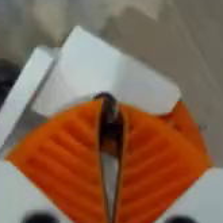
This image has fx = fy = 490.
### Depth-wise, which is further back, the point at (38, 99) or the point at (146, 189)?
The point at (38, 99).

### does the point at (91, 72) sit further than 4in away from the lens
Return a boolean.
True

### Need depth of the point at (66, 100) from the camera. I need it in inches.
7.9in.

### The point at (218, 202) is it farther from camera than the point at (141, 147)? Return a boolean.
False

